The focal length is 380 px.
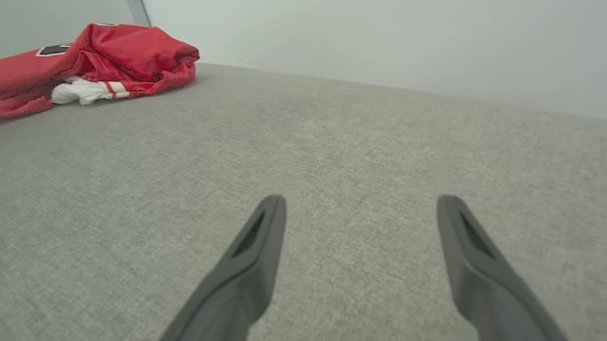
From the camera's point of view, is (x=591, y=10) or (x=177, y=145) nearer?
(x=177, y=145)

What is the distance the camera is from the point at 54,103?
0.41m

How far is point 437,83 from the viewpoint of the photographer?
1.708ft

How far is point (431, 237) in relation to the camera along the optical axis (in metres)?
0.17

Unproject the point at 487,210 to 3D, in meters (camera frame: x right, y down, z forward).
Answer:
(0.090, 0.019, 0.176)

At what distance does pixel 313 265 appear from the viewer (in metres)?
0.16

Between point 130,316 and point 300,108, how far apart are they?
0.21 metres

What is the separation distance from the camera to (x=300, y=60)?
67.0 centimetres

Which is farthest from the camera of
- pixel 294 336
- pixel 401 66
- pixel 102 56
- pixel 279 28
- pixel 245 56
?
pixel 245 56

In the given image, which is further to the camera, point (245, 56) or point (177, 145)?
point (245, 56)

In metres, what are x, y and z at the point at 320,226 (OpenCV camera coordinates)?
(0.009, 0.027, 0.184)

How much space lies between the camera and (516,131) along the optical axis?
0.25 meters

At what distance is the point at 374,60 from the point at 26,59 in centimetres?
42.2

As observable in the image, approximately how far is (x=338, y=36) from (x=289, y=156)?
406mm

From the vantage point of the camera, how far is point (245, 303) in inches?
3.11

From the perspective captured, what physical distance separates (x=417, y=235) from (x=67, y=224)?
0.616ft

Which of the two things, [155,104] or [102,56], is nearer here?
[155,104]

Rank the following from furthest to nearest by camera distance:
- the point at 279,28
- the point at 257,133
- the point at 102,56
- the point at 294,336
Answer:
the point at 279,28
the point at 102,56
the point at 257,133
the point at 294,336

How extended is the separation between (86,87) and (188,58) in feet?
0.33

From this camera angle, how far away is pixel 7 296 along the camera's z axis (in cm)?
18.3

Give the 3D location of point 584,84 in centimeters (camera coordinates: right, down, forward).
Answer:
(32.7, -10.3, 40.1)

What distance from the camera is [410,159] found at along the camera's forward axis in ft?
0.74

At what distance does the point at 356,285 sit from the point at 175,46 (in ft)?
1.15
